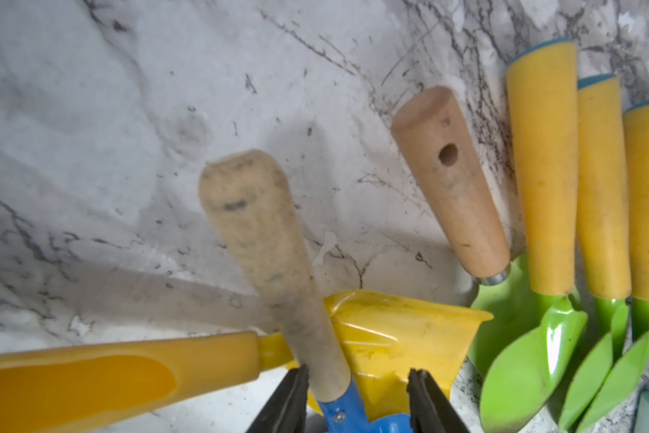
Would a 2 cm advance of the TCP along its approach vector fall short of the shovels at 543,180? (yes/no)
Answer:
Yes.
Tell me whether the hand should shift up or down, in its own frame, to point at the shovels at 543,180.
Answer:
Up.
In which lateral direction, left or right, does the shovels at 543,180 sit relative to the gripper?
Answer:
Right.
